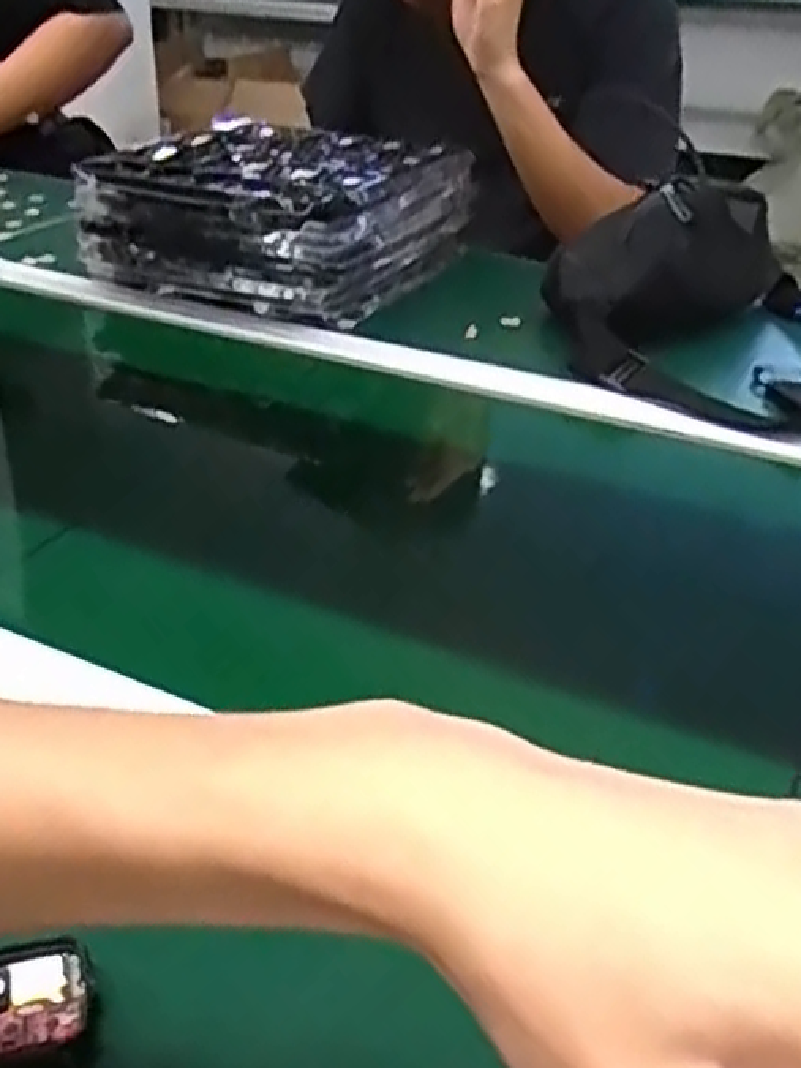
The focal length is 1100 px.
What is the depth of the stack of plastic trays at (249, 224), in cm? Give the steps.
Edges: (72, 194), (459, 247)
Physical span ≈ 35.8 cm
Span in pixels = sqrt((459 - 72)^2 + (247 - 194)^2) = 391 px
Depth = focal length * physical span / span in pixels = 1100 * 35.8 / 391 = 100.7 cm
